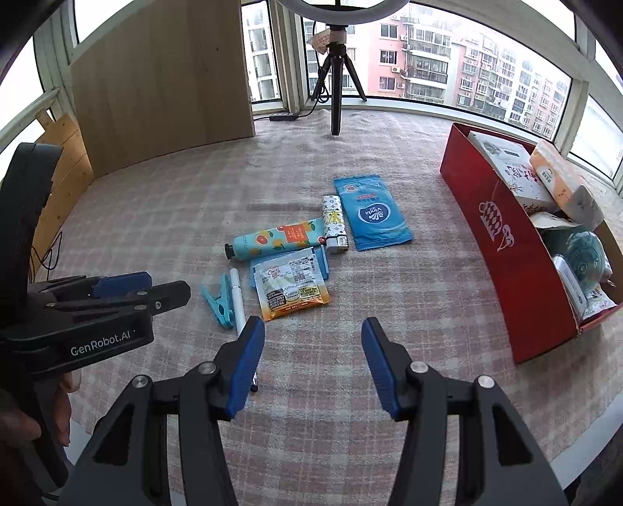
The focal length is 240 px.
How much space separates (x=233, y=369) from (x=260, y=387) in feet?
0.409

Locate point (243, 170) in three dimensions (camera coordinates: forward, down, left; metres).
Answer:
(0.359, -0.143, 0.111)

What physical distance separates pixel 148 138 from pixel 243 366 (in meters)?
0.601

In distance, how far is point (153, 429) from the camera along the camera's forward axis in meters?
0.047

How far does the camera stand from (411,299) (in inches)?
8.37

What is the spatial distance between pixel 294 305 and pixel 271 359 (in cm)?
5.3

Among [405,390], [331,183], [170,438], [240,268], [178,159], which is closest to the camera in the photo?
[405,390]

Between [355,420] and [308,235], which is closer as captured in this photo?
[355,420]

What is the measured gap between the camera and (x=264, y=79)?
0.467m

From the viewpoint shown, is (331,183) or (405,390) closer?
(405,390)

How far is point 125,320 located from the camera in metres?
0.084

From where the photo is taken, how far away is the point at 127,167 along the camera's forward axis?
467mm

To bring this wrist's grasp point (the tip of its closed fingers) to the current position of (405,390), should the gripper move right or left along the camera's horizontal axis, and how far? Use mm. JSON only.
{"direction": "right", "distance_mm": 29}

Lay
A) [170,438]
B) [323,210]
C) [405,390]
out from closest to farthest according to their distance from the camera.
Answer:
[405,390] < [170,438] < [323,210]

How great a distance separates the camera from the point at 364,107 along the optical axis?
0.484m

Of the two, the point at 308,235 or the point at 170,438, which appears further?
the point at 308,235

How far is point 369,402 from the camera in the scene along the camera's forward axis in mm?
163

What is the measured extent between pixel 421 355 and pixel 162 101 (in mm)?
628

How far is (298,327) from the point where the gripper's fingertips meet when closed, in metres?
0.081

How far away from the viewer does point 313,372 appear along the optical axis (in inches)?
7.17

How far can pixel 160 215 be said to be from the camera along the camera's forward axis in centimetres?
32.0

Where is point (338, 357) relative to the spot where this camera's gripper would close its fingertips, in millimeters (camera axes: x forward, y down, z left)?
(59, 46, -21)

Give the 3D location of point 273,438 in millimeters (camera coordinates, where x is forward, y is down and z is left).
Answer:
(150, 142, 31)

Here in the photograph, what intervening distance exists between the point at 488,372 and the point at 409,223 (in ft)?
0.622

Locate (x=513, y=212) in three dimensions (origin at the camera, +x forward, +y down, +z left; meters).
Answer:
(0.168, -0.045, -0.193)

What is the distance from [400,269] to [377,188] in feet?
0.403

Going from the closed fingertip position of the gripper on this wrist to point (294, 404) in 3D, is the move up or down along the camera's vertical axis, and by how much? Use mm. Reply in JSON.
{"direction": "down", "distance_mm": 80}
